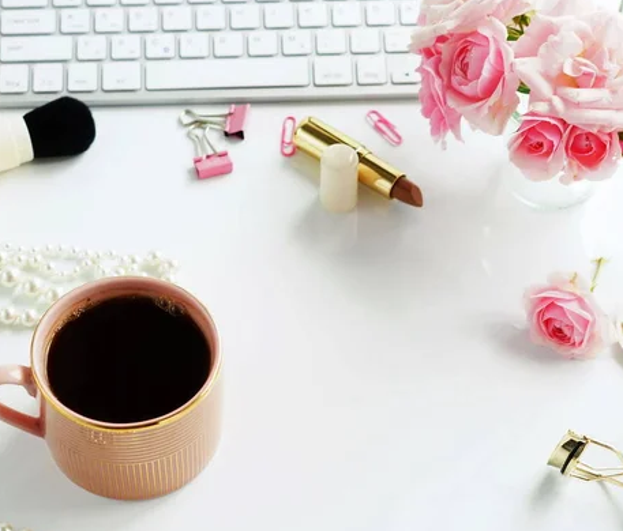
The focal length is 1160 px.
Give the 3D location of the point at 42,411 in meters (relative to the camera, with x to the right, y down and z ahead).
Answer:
(-0.15, 0.08, 0.64)

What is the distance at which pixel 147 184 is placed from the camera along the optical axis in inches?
32.8

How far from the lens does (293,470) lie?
27.2 inches

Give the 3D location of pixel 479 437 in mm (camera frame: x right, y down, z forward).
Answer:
(103, 106, 707)

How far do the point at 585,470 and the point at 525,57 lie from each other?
0.25 meters

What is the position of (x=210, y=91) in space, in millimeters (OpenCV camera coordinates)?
(-75, -130, 870)

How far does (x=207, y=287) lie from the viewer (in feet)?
2.55

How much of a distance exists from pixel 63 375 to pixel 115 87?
0.97 feet

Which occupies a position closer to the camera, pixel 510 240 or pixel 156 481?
pixel 156 481

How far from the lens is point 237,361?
74 cm

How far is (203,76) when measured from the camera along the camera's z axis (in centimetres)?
87

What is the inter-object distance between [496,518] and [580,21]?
299mm

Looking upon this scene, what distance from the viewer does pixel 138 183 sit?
0.83 m

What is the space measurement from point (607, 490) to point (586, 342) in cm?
10

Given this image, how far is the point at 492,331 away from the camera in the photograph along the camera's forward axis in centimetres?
76

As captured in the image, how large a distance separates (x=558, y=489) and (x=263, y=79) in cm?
38

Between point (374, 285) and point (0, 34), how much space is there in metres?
0.34

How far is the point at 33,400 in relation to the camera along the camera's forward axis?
2.33 feet

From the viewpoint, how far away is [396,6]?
901 millimetres

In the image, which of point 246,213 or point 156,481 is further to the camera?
point 246,213
